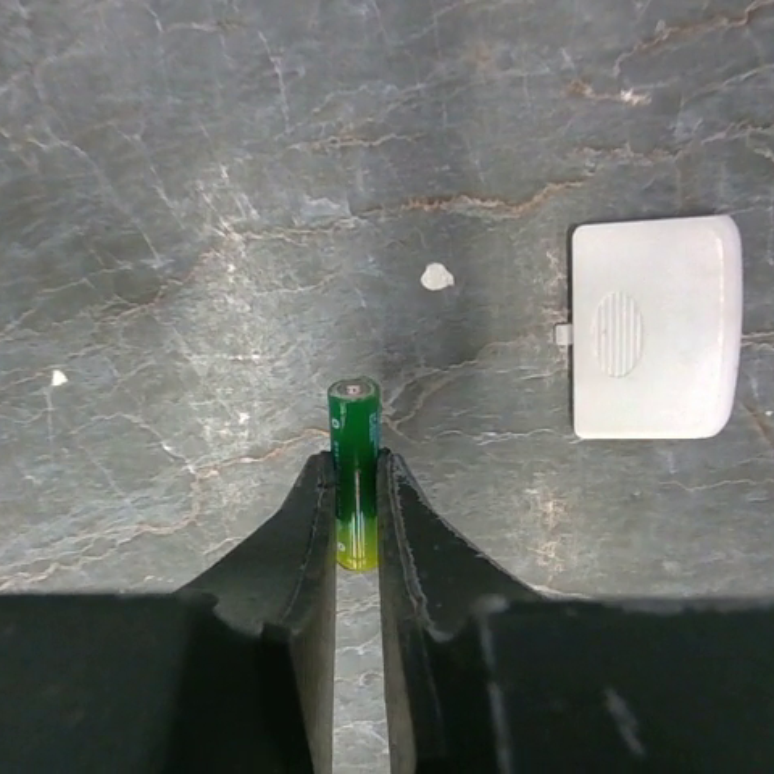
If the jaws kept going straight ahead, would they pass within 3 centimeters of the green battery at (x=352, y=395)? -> Yes.
